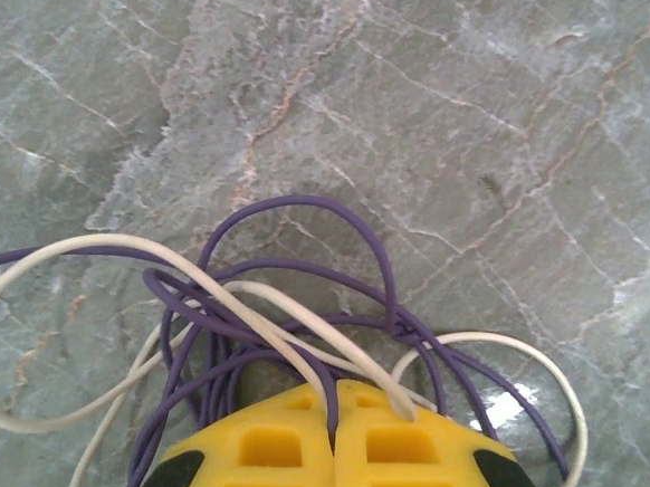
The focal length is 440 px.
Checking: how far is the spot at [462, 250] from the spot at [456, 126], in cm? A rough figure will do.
3 cm.
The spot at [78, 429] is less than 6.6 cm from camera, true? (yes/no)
No.
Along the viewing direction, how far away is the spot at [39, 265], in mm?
95 mm.
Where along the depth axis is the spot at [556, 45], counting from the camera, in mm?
96 mm.
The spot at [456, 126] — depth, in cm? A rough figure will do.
10 cm.
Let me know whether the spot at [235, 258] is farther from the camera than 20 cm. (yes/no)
No.
